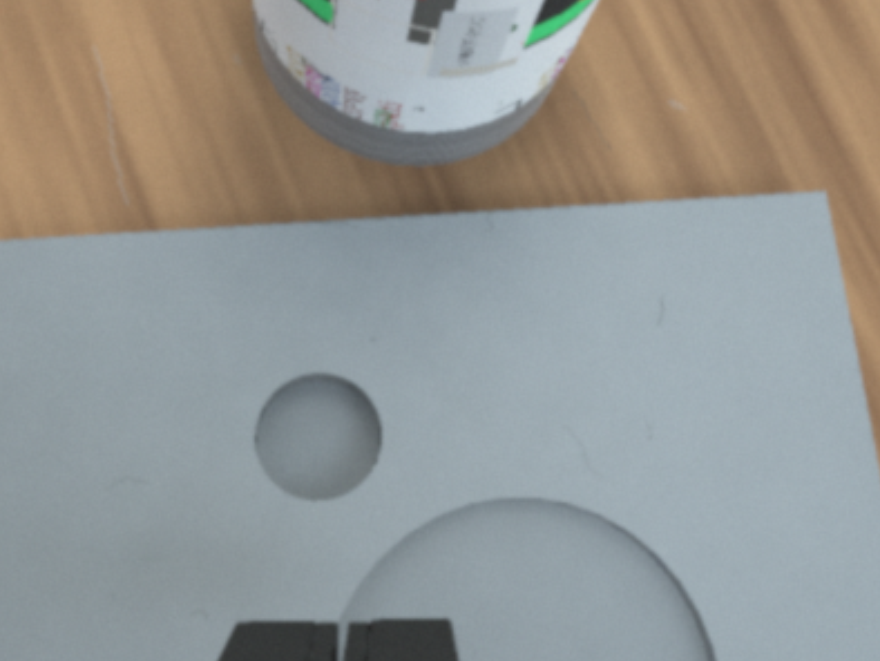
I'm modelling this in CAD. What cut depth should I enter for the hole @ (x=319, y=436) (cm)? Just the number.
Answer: 0.7
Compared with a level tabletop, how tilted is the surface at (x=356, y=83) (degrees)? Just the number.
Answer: 90
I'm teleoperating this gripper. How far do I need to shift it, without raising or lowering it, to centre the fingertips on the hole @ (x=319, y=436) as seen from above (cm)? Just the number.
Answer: 3.0
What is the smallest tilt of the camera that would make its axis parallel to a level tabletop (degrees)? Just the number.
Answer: 77
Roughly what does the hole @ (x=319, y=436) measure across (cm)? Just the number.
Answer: 1.7
